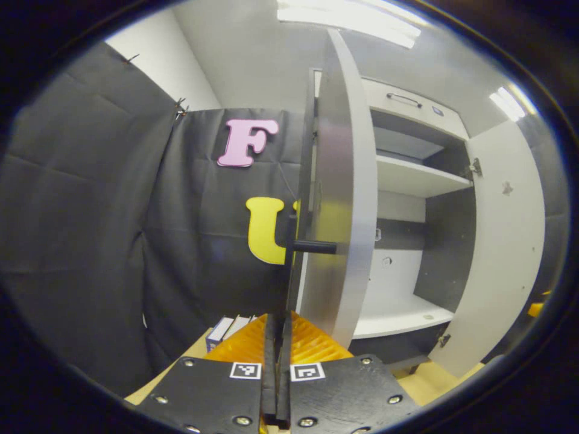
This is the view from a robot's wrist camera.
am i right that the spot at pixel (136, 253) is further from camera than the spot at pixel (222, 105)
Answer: No.
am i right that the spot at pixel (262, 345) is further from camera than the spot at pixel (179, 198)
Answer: No.
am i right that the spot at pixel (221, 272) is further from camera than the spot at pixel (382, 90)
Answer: Yes.
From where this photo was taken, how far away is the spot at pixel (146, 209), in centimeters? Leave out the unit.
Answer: 82.0
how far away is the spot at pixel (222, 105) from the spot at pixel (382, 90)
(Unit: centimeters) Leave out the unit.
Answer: 246.6
